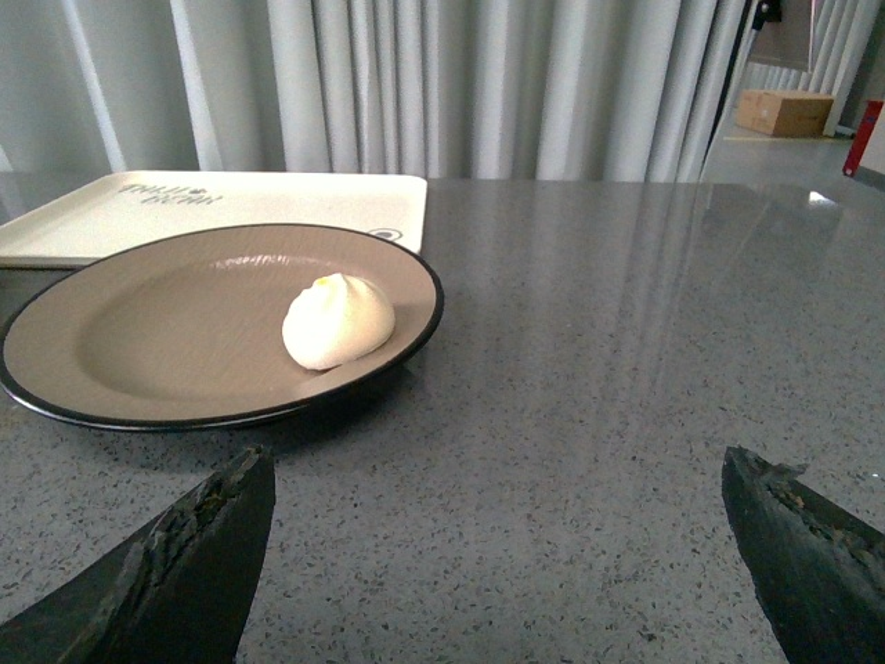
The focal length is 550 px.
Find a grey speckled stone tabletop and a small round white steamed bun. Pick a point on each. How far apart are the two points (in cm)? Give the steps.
Grey speckled stone tabletop: at (596, 401), depth ≈ 30.6 cm
Small round white steamed bun: at (338, 320), depth ≈ 25.8 cm
Gap in the image plane ≈ 14.1 cm
Depth gap = 30.6 − 25.8 = 4.8 cm
Distance = √(gap in the image plane² + depth gap²) = √(14.1² + 4.8²) = 14.9 cm
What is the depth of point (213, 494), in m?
0.082
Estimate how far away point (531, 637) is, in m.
0.188
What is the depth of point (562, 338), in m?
0.367
